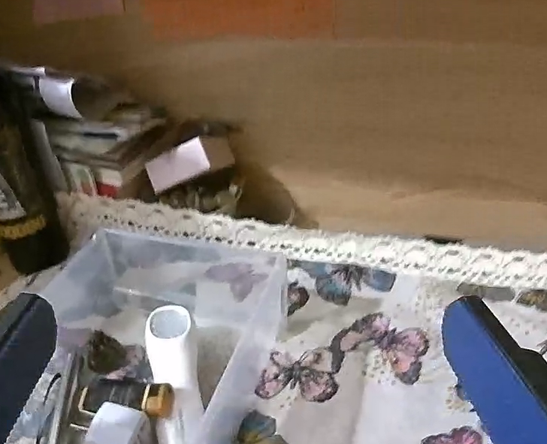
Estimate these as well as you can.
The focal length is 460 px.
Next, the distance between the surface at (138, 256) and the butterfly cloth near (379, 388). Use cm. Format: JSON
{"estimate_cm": 21.8}
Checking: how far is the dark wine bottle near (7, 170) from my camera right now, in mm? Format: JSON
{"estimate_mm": 396}
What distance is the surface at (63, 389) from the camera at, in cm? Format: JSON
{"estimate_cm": 30.2}
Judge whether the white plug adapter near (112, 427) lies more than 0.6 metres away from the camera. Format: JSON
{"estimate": false}
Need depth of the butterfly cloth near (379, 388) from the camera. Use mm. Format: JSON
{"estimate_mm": 317}
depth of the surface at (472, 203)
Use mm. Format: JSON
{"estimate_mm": 464}
